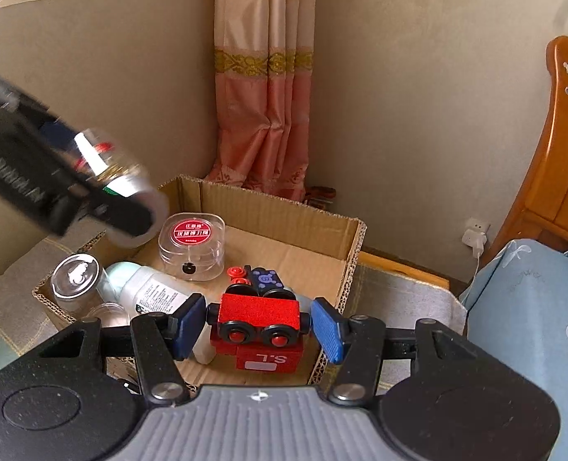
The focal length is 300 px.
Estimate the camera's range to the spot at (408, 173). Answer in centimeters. It's about 95.9 cm away.
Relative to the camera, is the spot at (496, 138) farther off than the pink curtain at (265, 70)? yes
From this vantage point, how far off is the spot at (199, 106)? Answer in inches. 28.6 in, roughly.
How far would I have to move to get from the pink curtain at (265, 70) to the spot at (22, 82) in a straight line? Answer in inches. 19.5 in or so.
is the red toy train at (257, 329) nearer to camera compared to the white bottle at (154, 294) yes
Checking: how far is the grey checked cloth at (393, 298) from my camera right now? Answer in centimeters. Approximately 35.4 cm.
